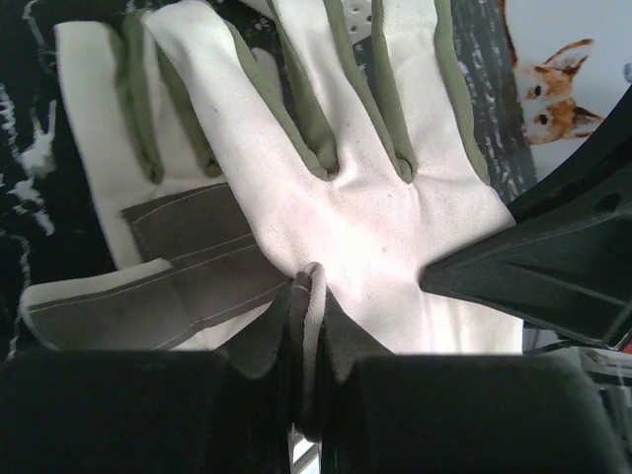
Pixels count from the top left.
the point at (585, 315) depth from viewpoint: 165 millimeters
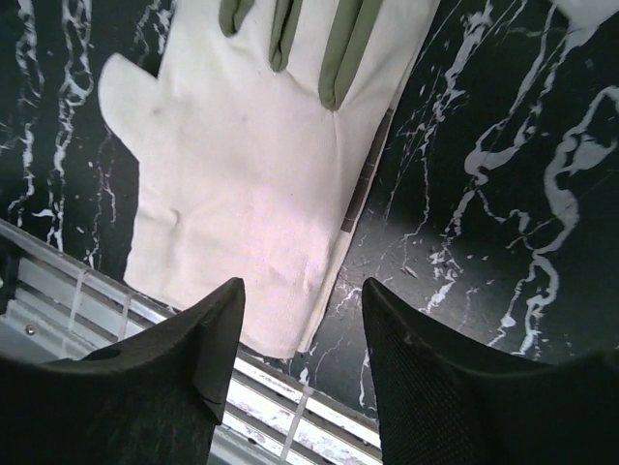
the point at (164, 328) depth from viewpoint: 92 millimeters
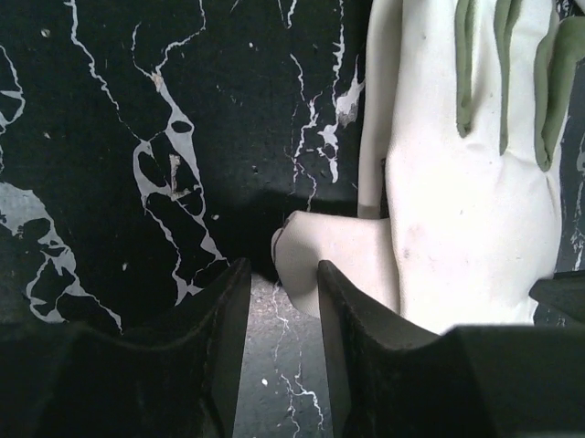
the point at (107, 119) depth from viewpoint: 125 millimeters
